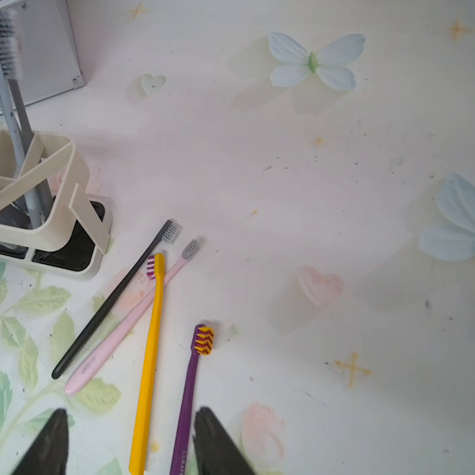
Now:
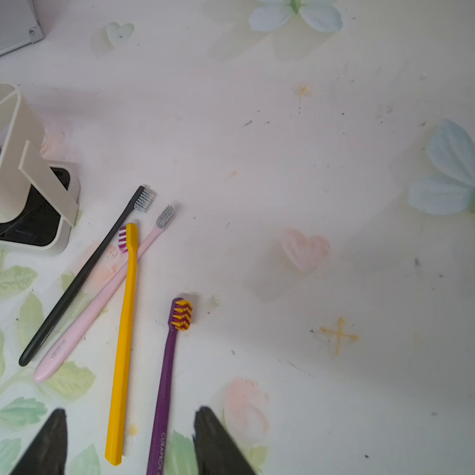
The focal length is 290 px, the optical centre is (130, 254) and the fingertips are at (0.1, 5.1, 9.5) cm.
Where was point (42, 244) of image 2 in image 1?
[77, 269]
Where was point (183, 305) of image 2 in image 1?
[205, 332]
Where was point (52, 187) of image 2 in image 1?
[91, 220]
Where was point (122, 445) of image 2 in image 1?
[144, 461]
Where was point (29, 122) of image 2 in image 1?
[80, 168]
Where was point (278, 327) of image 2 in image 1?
[294, 357]
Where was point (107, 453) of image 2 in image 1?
[130, 467]
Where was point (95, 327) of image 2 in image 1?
[122, 347]
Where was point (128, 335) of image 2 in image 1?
[153, 356]
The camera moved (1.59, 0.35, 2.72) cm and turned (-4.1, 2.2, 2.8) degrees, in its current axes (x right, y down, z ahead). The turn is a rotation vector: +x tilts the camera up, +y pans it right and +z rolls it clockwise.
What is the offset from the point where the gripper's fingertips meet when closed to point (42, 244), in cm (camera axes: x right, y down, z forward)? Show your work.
Match in image 1: (77, 269)
Lens distortion: small
Corrected for the turn = (77, 269) rotated by (4.1, -2.2, -2.8) degrees = (66, 251)
Disparity in x = 66 − 42 = 24 px
Pixels from centre = 66 − 130 = -64 px
Depth = (focal length × move right − pixels from centre × move ahead) ÷ disparity = (290 × 1.59 − (-64) × 2.72) ÷ 24 = (461.1 − (-174.08)) ÷ 24 = 635.18 ÷ 24 = 26.5 cm
Right of the camera = (x − centre x) × depth ÷ focal length = (42 − 130) × 26.5 ÷ 290 = -8.0 cm
Down from the camera = (y − centre y) × depth ÷ focal length = (244 − 254) × 26.5 ÷ 290 = -0.9 cm
From the fingertips = (right, down, depth) − fingertips = (-8.0, -0.9, 26.5) − (0.1, 5.1, 9.5) = (-8.1, -6.0, 17.0) cm
Between the fingers? no
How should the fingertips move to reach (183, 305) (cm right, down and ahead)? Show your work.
Match in image 1: (205, 332)
Lens distortion: small
Corrected for the turn = (205, 332) rotated by (4.1, -2.2, -2.8) degrees = (195, 306)
Disparity in x = 195 − 183 = 12 px
Pixels from centre = 195 − 130 = 65 px
Depth = (focal length × move right − pixels from centre × move ahead) ÷ disparity = (290 × 1.59 − 65 × 2.72) ÷ 12 = (461.1 − 176.8) ÷ 12 = 284.3 ÷ 12 = 23.7 cm
Right of the camera ≈ 4.3 cm
Down from the camera ≈ 3.9 cm
From the fingertips = (right, down, depth) − fingertips = (4.3, 3.9, 23.7) − (0.1, 5.1, 9.5) = (4.2, -1.2, 14.2) cm
Between the fingers? no
